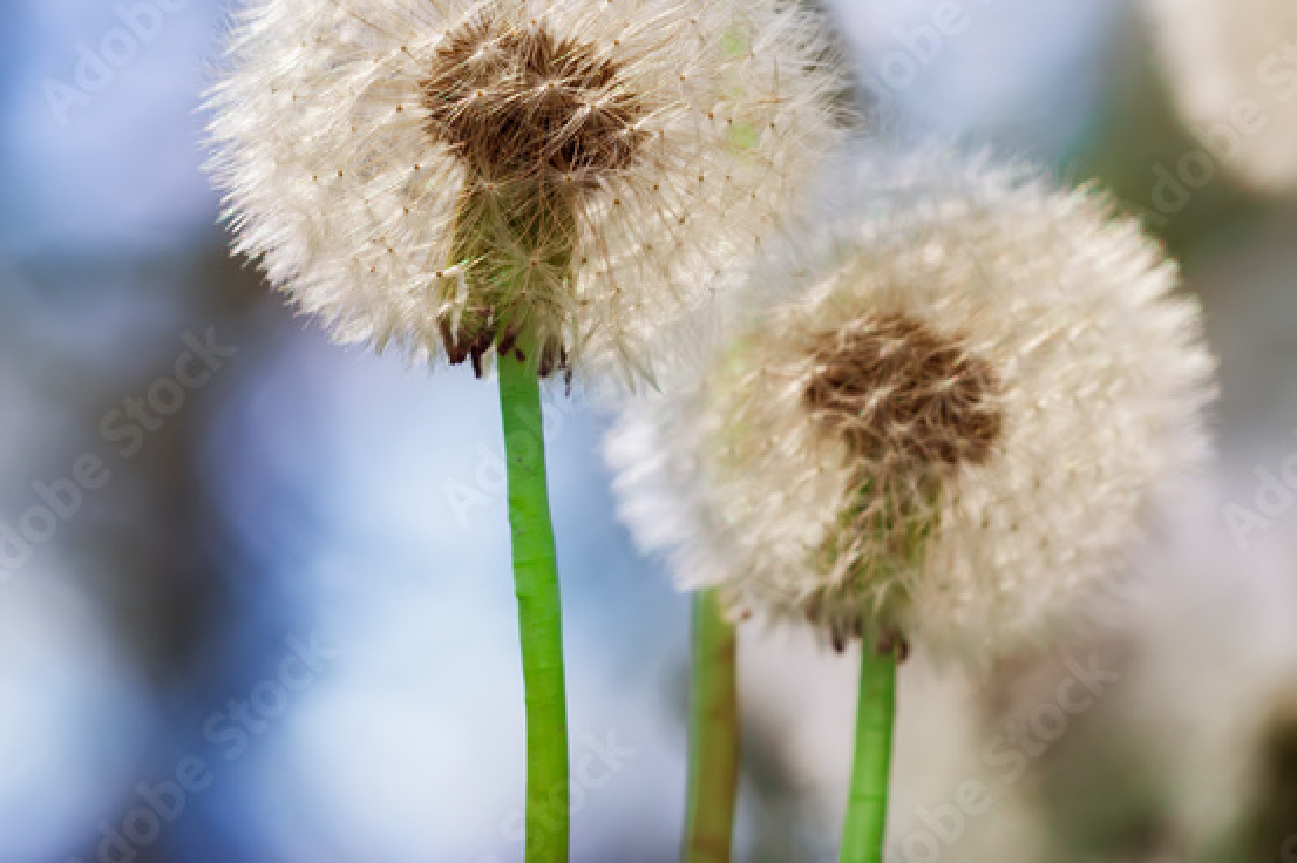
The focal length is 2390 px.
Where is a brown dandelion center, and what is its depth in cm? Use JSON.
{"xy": [531, 106], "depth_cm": 16.9}
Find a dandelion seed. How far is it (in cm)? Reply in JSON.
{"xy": [517, 106], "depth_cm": 16.9}
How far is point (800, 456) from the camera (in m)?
0.188
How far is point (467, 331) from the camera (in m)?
0.165
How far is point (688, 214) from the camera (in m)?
0.173
